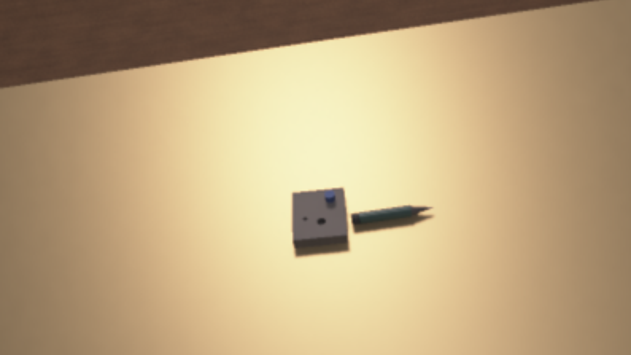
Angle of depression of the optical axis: 46 deg
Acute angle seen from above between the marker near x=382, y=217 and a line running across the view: 5 deg
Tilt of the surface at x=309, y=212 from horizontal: 1 deg
